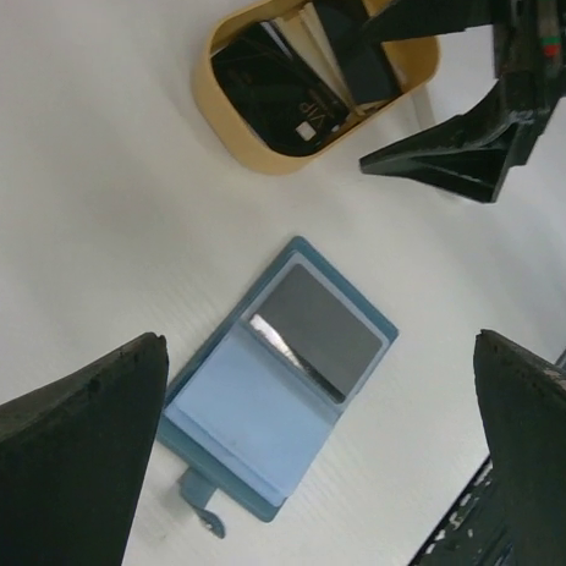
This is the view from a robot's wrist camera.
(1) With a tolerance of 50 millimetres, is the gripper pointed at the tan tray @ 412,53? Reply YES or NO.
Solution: NO
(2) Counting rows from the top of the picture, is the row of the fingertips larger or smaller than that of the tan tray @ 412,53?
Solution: larger
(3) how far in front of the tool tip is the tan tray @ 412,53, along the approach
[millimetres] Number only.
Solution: 307
